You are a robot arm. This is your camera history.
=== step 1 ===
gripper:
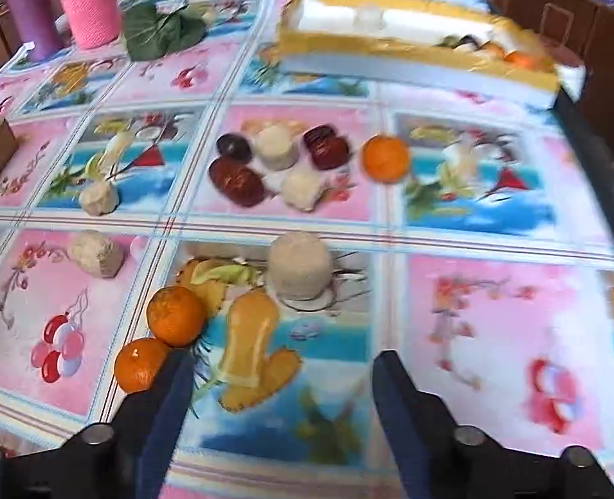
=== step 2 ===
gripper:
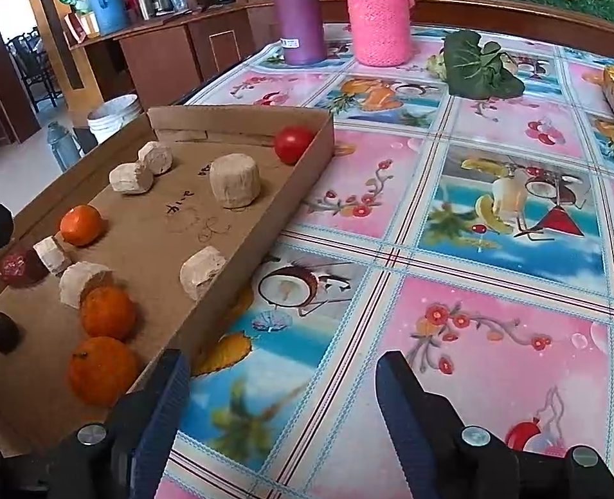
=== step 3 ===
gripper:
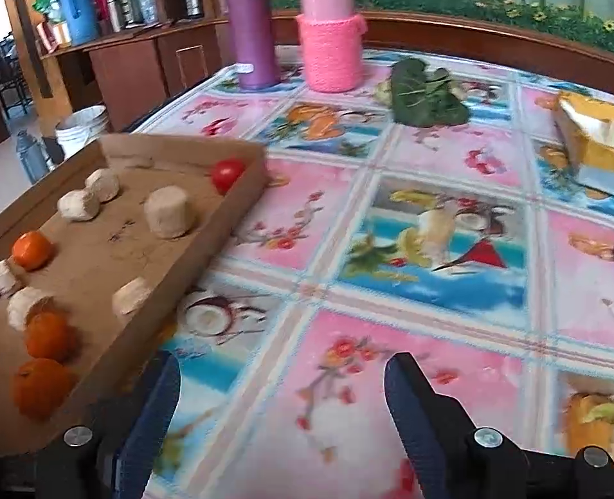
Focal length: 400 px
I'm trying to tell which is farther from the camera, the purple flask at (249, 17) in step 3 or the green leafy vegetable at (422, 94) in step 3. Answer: Looks like the purple flask.
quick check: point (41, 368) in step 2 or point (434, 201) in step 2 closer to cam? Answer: Point (41, 368) in step 2 is the nearer one.
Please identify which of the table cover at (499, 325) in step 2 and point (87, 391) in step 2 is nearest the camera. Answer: Point (87, 391) in step 2 is in front.
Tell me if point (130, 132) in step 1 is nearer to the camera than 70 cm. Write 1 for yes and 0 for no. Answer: 1
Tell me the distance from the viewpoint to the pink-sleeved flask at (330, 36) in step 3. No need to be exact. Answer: It's 44 cm away.
